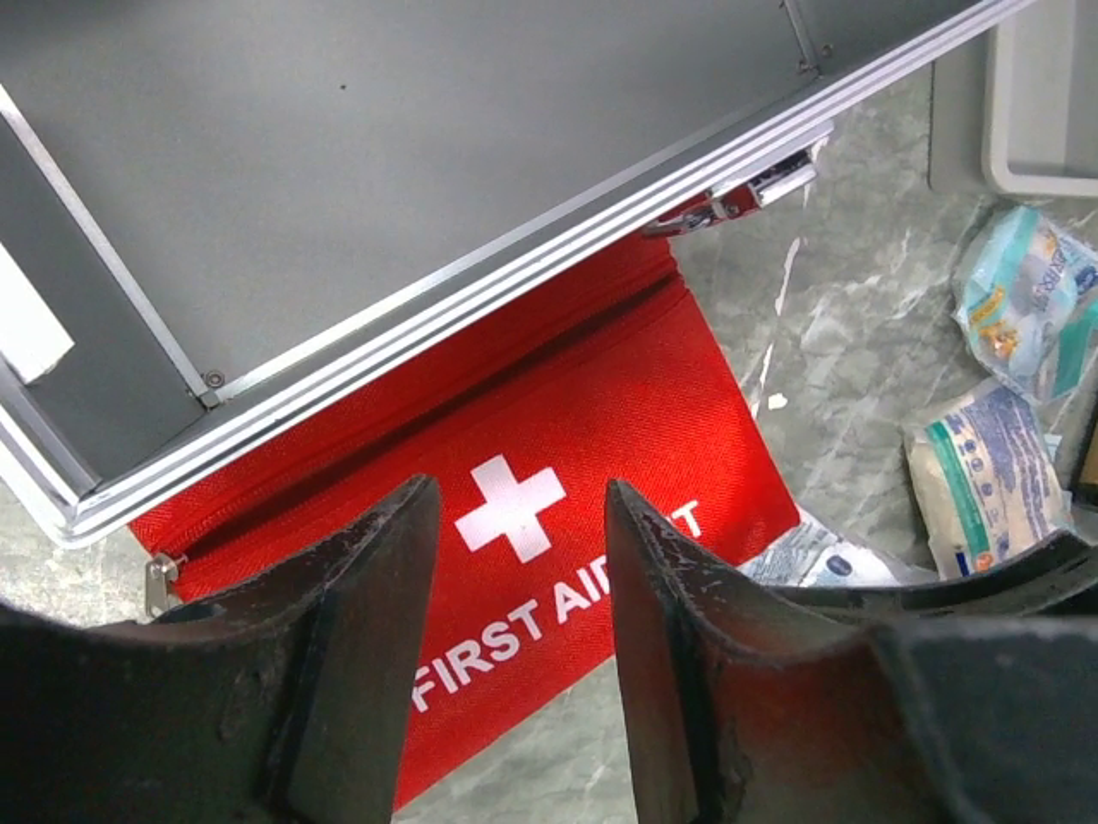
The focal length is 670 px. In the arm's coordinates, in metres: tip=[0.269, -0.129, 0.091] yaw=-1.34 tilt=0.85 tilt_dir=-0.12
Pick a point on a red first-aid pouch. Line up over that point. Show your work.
Red first-aid pouch: pixel (596, 378)
Where the gripper would land: (477, 459)
Offset right in the image ≈ 0.039 m
Offset up in the image ≈ 0.026 m
Image right, in the arm's axes = (cos(yaw), sin(yaw)) = (cos(-1.34), sin(-1.34)) = (0.229, -0.973)
Image up, in the arm's axes = (-sin(yaw), cos(yaw)) = (0.973, 0.229)
Move = offset right × image right + offset up × image up = 0.039 × (0.229, -0.973) + 0.026 × (0.973, 0.229) = (0.034, -0.032) m
Target = tip + move = (0.269, -0.129) + (0.034, -0.032) = (0.303, -0.161) m
Length of the move = √(0.034² + (-0.032)²) = 0.047 m
Lined up to begin with (within 0.02 m)? 0.047 ≥ 0.02, so no
